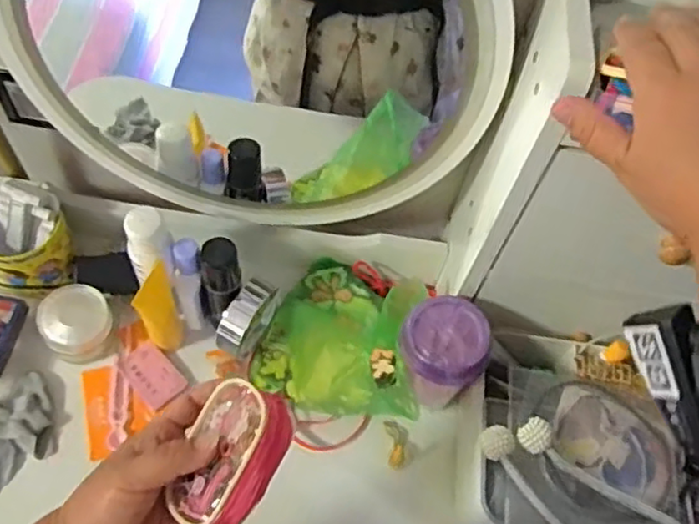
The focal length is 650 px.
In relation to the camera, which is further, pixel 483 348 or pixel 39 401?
pixel 39 401

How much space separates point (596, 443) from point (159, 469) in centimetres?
38.0

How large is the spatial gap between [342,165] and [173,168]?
191 millimetres

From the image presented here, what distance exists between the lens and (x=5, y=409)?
0.63 m

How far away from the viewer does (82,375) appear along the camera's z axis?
0.66m

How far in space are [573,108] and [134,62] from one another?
1215 millimetres

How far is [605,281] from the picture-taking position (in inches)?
25.16

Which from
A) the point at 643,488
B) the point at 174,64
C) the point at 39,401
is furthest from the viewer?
the point at 174,64

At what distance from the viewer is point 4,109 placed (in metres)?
0.65

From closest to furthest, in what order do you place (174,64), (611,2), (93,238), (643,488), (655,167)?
(655,167)
(611,2)
(643,488)
(93,238)
(174,64)

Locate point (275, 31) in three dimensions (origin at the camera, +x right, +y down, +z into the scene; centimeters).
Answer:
(-11.1, -34.3, 96.2)

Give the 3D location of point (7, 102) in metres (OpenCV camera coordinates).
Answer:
(-0.349, -0.163, 0.651)

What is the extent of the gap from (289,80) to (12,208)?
0.49 metres

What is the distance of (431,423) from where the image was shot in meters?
0.67

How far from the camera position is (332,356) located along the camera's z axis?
58.7cm

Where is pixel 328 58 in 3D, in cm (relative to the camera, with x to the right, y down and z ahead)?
(-3.0, -28.8, 92.1)

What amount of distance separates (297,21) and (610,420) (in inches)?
26.18

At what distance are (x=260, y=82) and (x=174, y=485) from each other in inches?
31.79

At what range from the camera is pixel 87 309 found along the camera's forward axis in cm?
64.4

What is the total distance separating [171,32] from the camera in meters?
1.63

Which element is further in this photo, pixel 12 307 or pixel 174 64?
pixel 174 64

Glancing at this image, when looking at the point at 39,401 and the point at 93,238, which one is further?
the point at 93,238

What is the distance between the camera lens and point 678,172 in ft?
1.02
